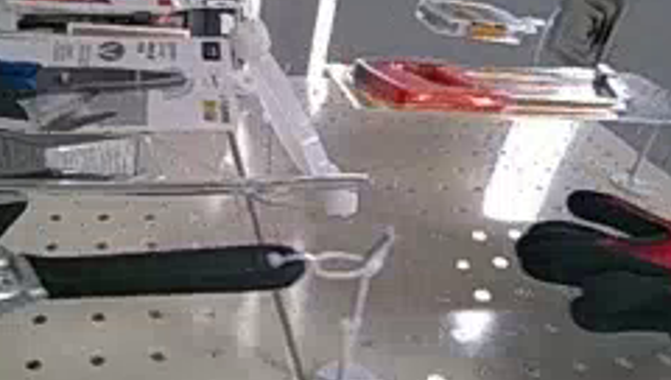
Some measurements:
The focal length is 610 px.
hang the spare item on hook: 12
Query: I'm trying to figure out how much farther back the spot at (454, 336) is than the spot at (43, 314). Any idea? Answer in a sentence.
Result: Subtracting the depth of the spot at (43, 314) from that of the spot at (454, 336) gives 5.1 cm.
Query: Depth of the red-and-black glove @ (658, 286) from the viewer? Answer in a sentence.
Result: The red-and-black glove @ (658, 286) has a depth from the camera of 27.4 cm.
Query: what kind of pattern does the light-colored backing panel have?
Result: rows of small round holes
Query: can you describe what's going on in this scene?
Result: it looks like a store display with items hanging from hooks on a pegboard, tilted on its side. there are packaged goods at the top, a black handle hanging from a hook on the left, and something black and red at the right edge.
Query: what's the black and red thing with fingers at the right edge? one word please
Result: glove
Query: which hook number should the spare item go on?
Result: hook 12
